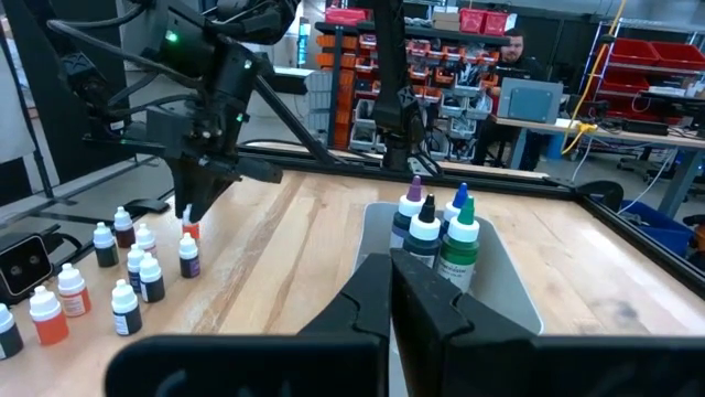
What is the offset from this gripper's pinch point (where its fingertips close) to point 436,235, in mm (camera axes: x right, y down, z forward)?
(66, 14, 224)

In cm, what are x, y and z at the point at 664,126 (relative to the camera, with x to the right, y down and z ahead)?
(206.0, -49.0, 234.8)

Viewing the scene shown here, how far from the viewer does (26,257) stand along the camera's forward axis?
32.2 cm

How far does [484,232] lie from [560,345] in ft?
1.213

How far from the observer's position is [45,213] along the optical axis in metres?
2.056

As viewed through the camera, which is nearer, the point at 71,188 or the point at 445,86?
the point at 445,86

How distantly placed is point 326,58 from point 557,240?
2.271 metres

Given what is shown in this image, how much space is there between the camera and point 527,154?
8.191ft

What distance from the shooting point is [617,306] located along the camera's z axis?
0.402m

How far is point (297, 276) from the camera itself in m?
0.397

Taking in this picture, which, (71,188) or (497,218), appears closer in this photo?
(497,218)

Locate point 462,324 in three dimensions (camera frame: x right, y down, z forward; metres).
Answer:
(0.019, 0.022, 0.062)

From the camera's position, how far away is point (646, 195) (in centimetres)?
300.5

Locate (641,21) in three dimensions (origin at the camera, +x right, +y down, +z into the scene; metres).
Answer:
(3.216, -1.996, 3.964)

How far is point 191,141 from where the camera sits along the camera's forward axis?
1.167 feet

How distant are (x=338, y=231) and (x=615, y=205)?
0.572 m

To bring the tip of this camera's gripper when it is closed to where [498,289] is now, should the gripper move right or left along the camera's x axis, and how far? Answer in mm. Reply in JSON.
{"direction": "right", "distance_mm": 118}

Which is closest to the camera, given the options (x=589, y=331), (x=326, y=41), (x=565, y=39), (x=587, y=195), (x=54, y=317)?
(x=54, y=317)

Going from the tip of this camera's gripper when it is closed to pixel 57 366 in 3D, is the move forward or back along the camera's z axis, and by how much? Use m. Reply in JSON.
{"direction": "forward", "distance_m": 0.155}

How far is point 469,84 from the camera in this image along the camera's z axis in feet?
7.119

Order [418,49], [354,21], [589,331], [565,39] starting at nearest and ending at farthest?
[589,331]
[418,49]
[354,21]
[565,39]

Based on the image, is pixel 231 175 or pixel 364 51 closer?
pixel 231 175

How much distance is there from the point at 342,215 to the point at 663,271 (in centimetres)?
45.1

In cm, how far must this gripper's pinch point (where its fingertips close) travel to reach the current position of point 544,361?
7.4

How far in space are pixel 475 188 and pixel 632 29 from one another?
188.59 inches

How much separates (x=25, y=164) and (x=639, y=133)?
3.708 metres

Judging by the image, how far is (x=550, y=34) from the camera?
4.082m
